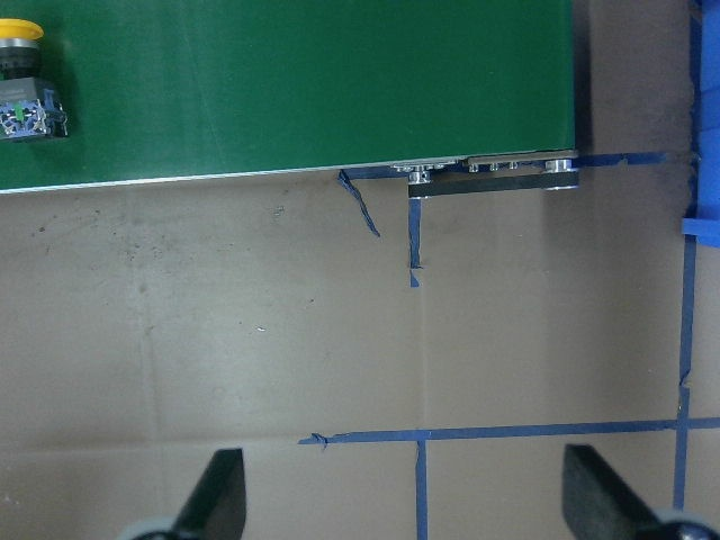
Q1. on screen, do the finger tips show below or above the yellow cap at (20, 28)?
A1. below

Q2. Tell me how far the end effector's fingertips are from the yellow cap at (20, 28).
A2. 391 mm

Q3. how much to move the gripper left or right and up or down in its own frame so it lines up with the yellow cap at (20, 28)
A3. left 250 mm, then up 202 mm

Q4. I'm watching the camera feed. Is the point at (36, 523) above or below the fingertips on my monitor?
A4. below

